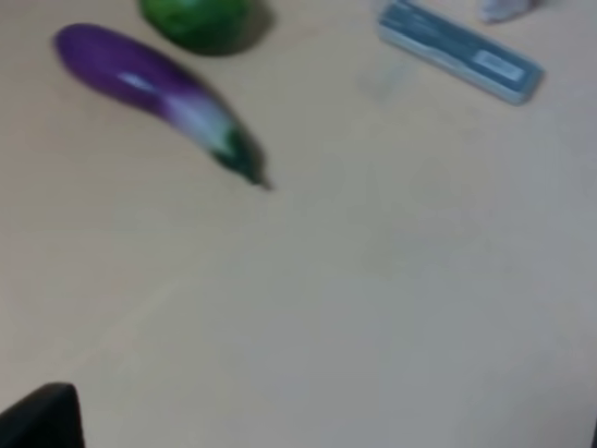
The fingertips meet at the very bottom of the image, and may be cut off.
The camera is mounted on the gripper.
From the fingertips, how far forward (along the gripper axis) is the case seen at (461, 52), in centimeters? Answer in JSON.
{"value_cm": 40.3}
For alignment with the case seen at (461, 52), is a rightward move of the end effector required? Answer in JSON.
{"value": true}
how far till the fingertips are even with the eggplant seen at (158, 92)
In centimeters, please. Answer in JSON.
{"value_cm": 38.0}
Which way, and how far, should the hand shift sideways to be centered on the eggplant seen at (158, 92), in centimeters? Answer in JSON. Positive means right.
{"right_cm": -11.2}
